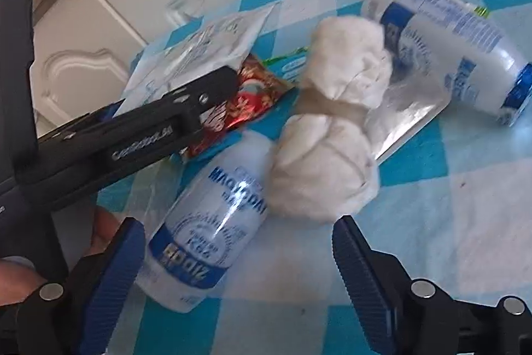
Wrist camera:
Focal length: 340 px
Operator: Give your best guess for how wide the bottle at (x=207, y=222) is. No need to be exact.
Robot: roughly 4cm
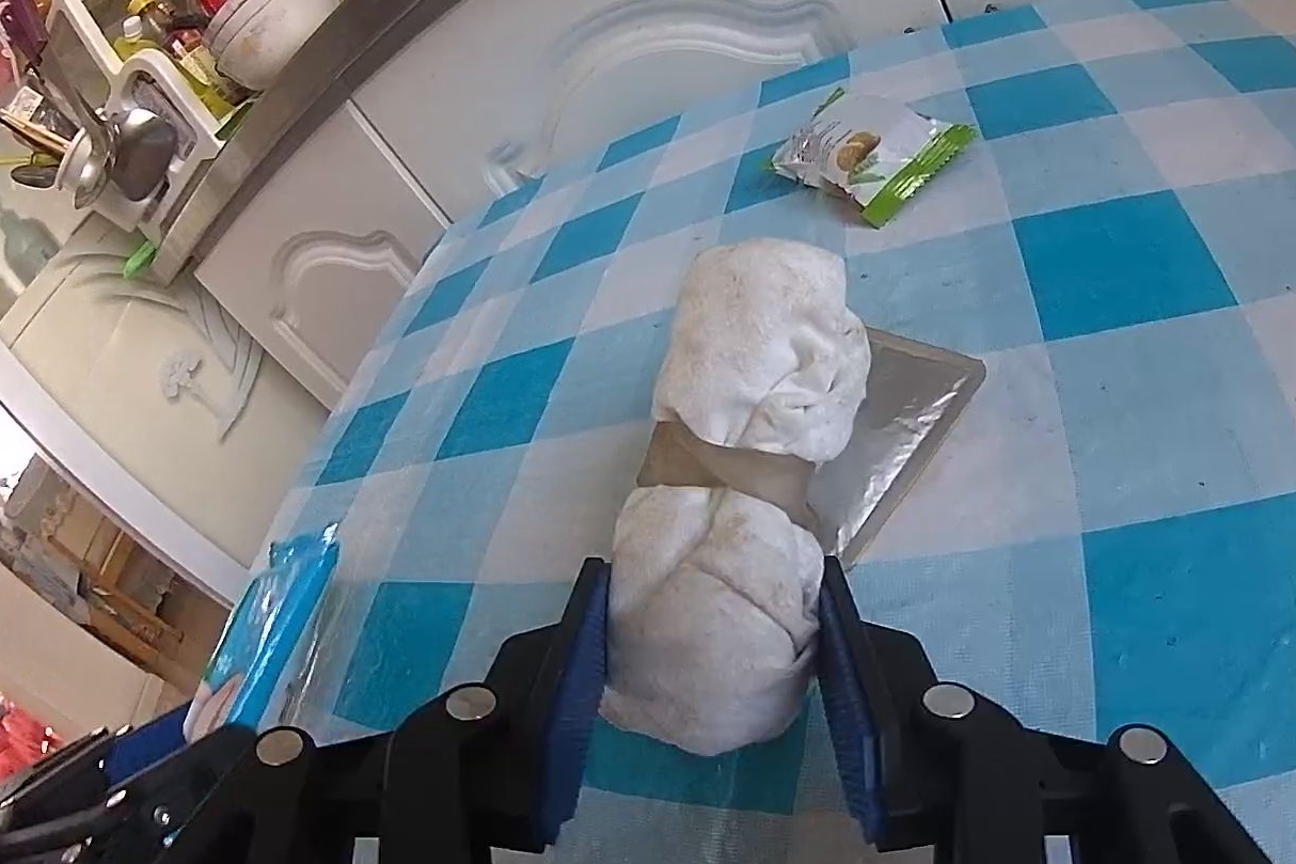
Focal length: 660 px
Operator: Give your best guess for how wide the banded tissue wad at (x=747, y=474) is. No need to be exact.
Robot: roughly 3cm
